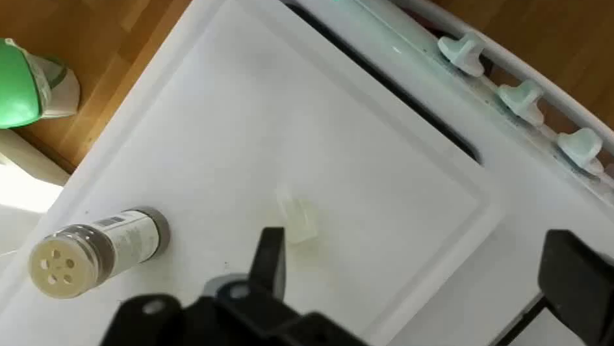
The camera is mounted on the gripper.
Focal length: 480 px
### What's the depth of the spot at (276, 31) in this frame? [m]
Approximately 0.365 m

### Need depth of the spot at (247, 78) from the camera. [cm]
Approximately 37.3 cm

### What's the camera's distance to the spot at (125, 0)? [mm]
Approximately 1433 mm

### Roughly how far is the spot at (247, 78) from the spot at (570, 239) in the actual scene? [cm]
Approximately 27.9 cm

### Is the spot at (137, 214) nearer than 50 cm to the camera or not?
Yes

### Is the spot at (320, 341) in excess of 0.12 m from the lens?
No

